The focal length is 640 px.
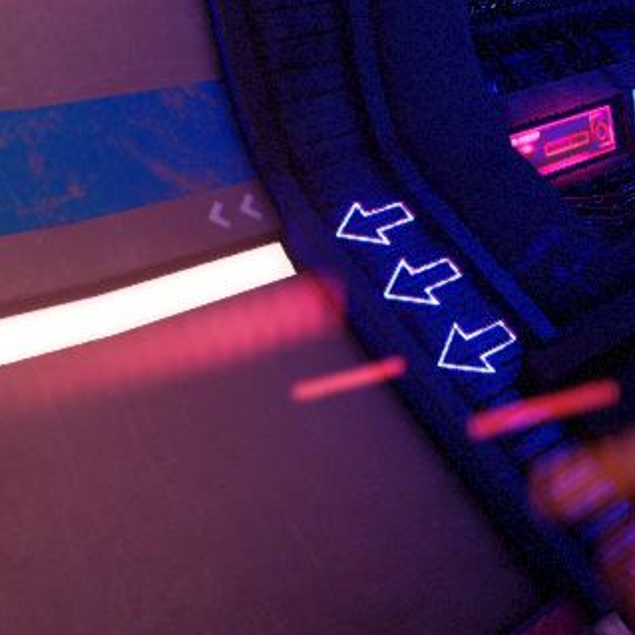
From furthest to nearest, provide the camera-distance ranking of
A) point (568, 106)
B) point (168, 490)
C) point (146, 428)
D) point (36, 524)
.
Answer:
point (568, 106)
point (146, 428)
point (168, 490)
point (36, 524)

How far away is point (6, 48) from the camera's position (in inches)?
371

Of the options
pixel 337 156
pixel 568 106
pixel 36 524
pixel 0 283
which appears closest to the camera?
pixel 36 524

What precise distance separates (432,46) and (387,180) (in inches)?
115

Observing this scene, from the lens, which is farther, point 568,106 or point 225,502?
point 568,106

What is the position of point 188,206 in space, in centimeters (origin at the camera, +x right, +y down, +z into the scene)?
(-188, -164, 1061)

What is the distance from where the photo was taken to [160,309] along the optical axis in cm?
1043

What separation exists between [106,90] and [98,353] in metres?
3.75

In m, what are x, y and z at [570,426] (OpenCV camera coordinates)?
(3.65, 1.58, 8.59)

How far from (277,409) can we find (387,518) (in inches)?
86.6

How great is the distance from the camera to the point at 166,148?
35.0 feet

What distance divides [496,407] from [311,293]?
3537mm

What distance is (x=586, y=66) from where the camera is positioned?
635 inches

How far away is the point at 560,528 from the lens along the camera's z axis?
24.5 feet

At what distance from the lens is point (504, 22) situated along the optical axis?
53.2 ft

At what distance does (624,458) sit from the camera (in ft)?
26.2

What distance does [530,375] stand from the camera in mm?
8574

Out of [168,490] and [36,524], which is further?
[168,490]

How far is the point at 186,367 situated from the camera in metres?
9.45

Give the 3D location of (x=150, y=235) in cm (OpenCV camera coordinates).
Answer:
(-237, -113, 1028)

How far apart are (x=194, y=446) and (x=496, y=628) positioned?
4572 mm

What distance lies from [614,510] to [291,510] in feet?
14.3

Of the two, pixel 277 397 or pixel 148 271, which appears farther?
pixel 148 271
